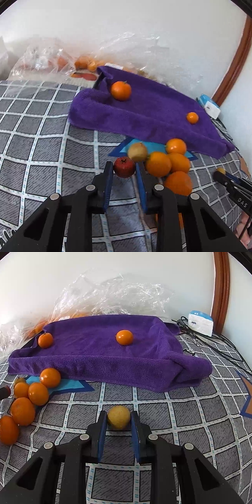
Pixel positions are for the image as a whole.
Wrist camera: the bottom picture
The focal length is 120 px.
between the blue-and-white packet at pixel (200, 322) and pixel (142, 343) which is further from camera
blue-and-white packet at pixel (200, 322)
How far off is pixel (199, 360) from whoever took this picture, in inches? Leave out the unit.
5.3
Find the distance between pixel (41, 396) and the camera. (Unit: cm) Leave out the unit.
12.9
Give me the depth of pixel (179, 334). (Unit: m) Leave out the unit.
0.278
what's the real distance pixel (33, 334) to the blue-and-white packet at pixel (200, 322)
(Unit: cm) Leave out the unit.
59.4
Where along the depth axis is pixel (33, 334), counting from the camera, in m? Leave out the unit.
0.339
